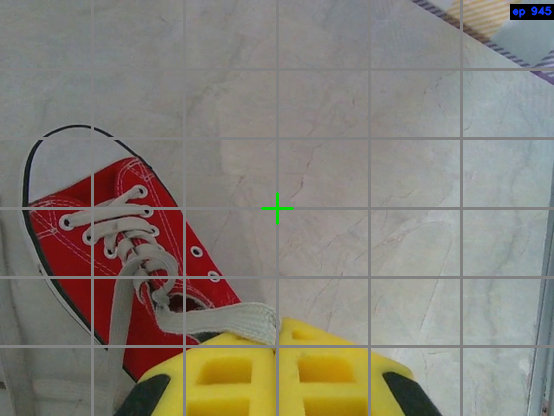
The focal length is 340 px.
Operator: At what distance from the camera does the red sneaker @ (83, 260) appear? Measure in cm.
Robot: 19.5
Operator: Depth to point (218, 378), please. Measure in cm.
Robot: 7.3
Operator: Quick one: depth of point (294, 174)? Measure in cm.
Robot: 30.7
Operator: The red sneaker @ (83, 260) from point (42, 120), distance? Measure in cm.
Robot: 14.8
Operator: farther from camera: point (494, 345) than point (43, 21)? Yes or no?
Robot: no
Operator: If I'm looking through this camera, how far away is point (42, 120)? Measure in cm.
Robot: 27.2
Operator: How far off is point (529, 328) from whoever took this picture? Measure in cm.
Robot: 28.7
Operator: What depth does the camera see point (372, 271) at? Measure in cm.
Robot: 27.8
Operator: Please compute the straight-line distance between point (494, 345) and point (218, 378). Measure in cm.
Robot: 28.4
